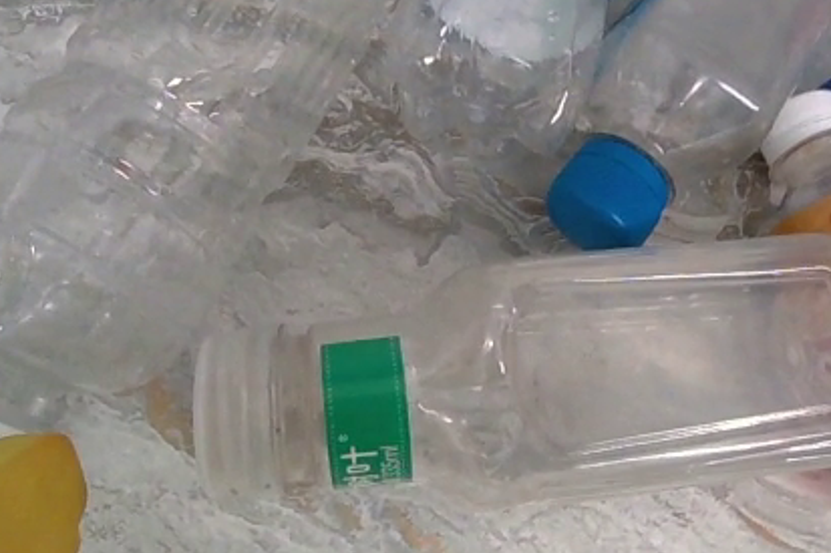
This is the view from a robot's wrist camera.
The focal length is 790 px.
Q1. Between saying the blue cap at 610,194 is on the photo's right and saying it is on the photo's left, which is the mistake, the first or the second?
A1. the second

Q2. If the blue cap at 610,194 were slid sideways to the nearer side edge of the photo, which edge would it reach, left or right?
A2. right

